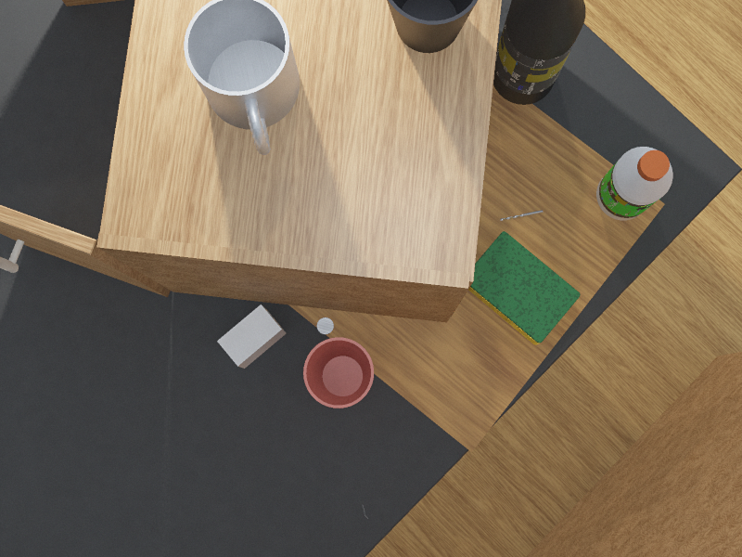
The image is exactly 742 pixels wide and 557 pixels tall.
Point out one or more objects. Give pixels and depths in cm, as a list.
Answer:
- mug [243,62]: 87.6 cm
- cup [339,372]: 114.6 cm

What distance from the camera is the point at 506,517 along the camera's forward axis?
5.959ft

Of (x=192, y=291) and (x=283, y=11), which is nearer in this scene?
(x=283, y=11)

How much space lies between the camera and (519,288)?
112.4 cm

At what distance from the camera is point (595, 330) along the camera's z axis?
6.101 ft

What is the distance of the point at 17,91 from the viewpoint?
1202 mm

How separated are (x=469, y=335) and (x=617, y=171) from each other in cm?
24.7

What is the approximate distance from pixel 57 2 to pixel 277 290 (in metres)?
0.487

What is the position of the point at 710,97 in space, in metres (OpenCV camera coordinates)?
(0.648, -0.344, 1.916)

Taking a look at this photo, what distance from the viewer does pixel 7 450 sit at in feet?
3.755

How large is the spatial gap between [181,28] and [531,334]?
1.650 ft

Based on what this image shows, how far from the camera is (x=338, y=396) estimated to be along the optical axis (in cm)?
113.3

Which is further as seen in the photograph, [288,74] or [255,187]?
[255,187]

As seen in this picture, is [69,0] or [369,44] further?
[69,0]

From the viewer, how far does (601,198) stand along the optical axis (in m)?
1.151

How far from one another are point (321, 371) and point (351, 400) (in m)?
0.077

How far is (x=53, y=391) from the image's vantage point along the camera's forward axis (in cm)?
115.3

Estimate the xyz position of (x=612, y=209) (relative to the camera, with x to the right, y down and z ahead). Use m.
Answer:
(0.274, -0.078, 1.139)
